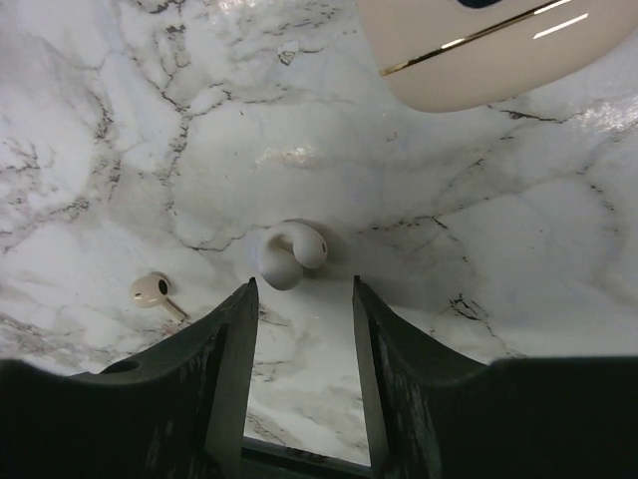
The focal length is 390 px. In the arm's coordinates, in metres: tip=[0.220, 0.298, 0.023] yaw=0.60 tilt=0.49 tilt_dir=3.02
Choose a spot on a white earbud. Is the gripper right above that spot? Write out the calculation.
White earbud: pixel (280, 266)
Spot straight below the gripper: (314, 279)
Error right in the image ≈ -0.010 m
Error up in the image ≈ 0.010 m
Image right, in the arm's axes = (cos(yaw), sin(yaw)) = (cos(0.60), sin(0.60)) = (0.825, 0.565)
Image up, in the arm's axes = (-sin(yaw), cos(yaw)) = (-0.565, 0.825)
Move = error right × image right + error up × image up = -0.010 × (0.825, 0.565) + 0.010 × (-0.565, 0.825) = (-0.014, 0.003) m
Goal = tip + move = (0.220, 0.298) + (-0.014, 0.003) = (0.206, 0.301) m
Distance to move = √((-0.014)² + 0.003²) = 0.014 m
Lined up (within 0.02 m)? 0.014 < 0.02, so yes
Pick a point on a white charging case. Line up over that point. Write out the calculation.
White charging case: pixel (449, 55)
Spot straight below the gripper: (314, 279)
Error right in the image ≈ 0.042 m
Error up in the image ≈ 0.085 m
Image right, in the arm's axes = (cos(yaw), sin(yaw)) = (cos(0.60), sin(0.60)) = (0.825, 0.565)
Image up, in the arm's axes = (-sin(yaw), cos(yaw)) = (-0.565, 0.825)
Move = error right × image right + error up × image up = 0.042 × (0.825, 0.565) + 0.085 × (-0.565, 0.825) = (-0.013, 0.094) m
Goal = tip + move = (0.220, 0.298) + (-0.013, 0.094) = (0.207, 0.392) m
Distance to move = √((-0.013)² + 0.094²) = 0.095 m
Lined up already (within 0.02 m)? 0.095 ≥ 0.02, so no
